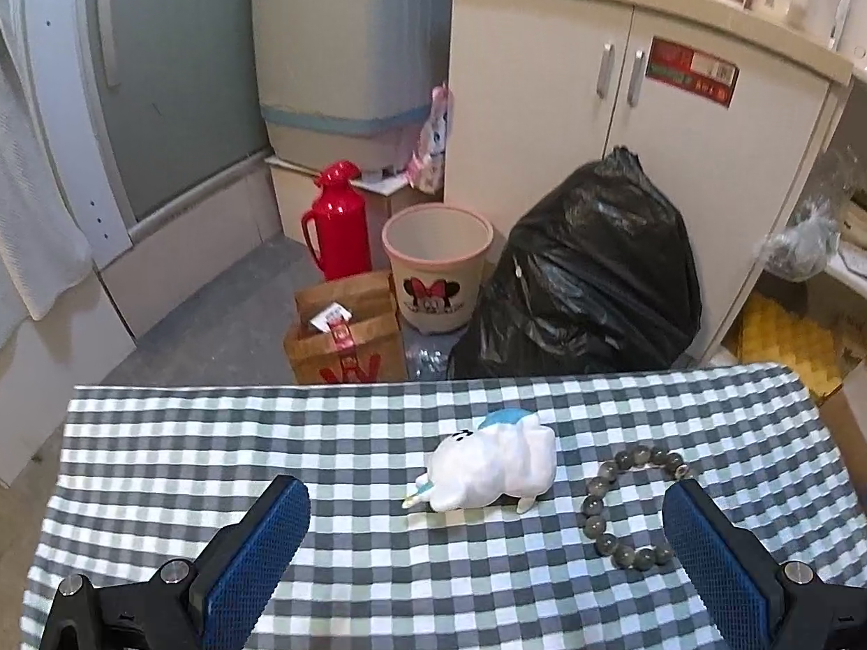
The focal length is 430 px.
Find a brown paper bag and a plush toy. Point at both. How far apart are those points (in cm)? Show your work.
Brown paper bag: at (364, 350), depth ≈ 68.2 cm
Plush toy: at (511, 452), depth ≈ 19.8 cm
Offset in the image plane ≈ 21.7 cm
Depth offset = 68.2 - 19.8 = 48.4 cm
Distance = √(offset in the image plane² + depth offset²) = √(21.7² + 48.4²) = 53.0 cm
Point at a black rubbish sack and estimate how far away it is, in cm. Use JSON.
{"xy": [593, 287], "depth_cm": 70.4}
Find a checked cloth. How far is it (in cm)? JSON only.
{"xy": [422, 647], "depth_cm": 16.6}
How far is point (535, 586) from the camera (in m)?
0.193
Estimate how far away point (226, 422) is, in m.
0.228
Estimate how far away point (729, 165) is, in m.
0.582
